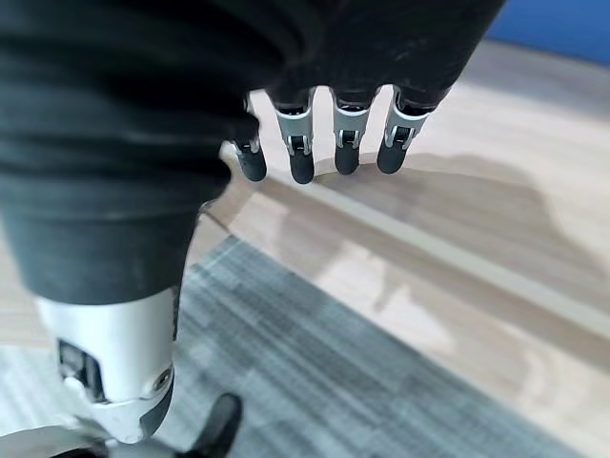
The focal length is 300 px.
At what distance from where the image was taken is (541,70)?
6.89 inches

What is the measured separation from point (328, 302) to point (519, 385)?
321 millimetres

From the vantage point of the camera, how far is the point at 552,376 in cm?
40.9

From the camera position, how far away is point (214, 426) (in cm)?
58.2

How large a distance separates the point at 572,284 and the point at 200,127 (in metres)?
0.173

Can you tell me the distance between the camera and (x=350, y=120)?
134 mm

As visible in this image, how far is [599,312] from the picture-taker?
5.14 inches

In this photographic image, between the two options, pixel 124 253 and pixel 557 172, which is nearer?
pixel 124 253

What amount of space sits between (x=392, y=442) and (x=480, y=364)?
7.72 inches

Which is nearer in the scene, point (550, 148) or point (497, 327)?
point (550, 148)

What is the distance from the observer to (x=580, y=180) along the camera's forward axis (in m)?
0.148

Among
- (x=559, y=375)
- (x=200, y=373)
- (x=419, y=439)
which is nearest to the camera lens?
(x=559, y=375)

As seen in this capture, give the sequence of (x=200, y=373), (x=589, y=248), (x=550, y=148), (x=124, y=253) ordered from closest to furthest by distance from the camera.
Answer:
(x=124, y=253) → (x=589, y=248) → (x=550, y=148) → (x=200, y=373)

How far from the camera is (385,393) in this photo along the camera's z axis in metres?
0.526

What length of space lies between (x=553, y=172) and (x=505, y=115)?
0.042 meters

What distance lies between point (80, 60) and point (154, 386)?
6.4cm

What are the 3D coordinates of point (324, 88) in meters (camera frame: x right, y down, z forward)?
(0.027, -0.120, 0.235)

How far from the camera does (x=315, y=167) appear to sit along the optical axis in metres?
0.188

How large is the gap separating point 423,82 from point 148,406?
0.333ft

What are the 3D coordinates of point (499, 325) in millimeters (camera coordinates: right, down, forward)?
(313, 124, 450)

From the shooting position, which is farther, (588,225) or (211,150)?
(588,225)

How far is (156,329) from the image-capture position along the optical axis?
63mm

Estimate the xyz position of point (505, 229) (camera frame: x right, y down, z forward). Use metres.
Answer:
(0.111, -0.007, 0.155)
